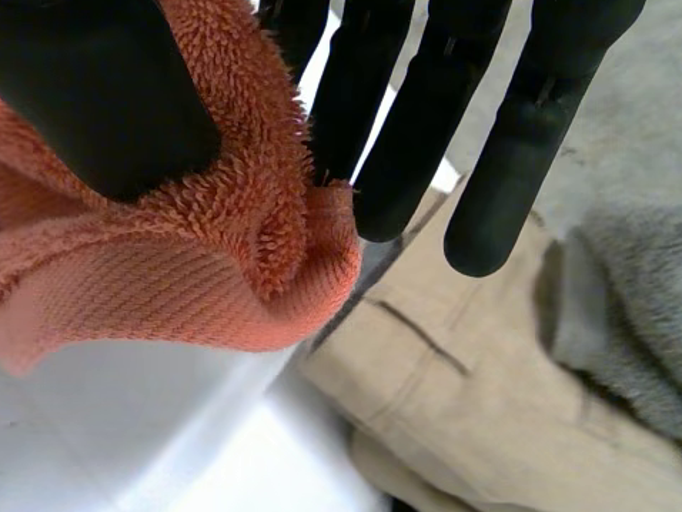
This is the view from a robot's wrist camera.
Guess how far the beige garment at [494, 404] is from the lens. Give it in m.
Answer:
Around 0.228 m.
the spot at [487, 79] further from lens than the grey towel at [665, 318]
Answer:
Yes
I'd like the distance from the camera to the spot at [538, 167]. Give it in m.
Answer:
It's 0.122 m away.
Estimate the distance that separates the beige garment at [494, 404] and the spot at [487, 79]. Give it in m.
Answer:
About 0.465 m apart.
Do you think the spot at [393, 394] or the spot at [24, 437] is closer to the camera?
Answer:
Looks like the spot at [24, 437].
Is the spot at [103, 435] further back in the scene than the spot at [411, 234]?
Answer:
No
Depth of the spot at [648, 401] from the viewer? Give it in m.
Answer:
Around 0.237 m.
